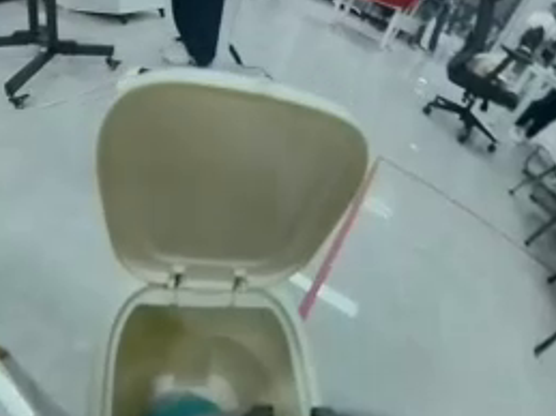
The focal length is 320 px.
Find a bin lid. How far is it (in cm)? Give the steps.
Pixel: (222, 174)
Edges: (98, 167), (354, 195)
Apparent size = √((354 − 98)² + (195 − 167)²) = 258 px
Real size ≈ 18.0 cm
Distance = focal length × real size / apparent size = 320 × 18.0 / 258 = 22.3 cm
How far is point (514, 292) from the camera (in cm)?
121.0
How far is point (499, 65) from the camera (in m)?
1.763
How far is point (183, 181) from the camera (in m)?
0.212
